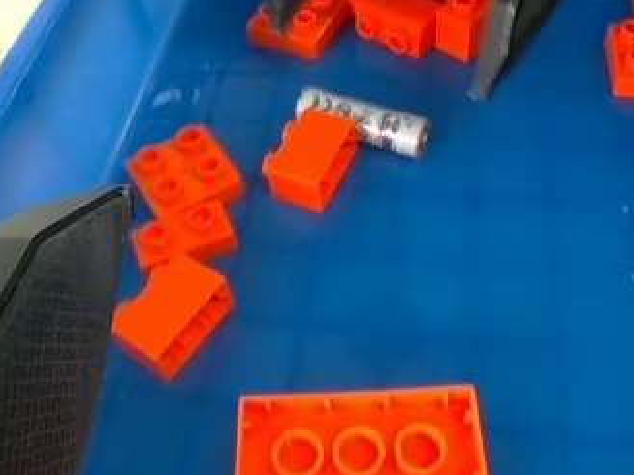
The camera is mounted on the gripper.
Quick check: the orange brick seen at [161, 326] wider than 5 centimetres? Reply YES or NO. Answer: NO
What's the end-to-end length of the orange brick seen at [161, 326]? Answer: Lengthwise, the orange brick seen at [161, 326] comes in at around 3.2 centimetres.
How far off is the orange brick seen at [161, 326] from whoever took this picture? Answer: In this image, the depth of the orange brick seen at [161, 326] is roughly 21.2 centimetres.
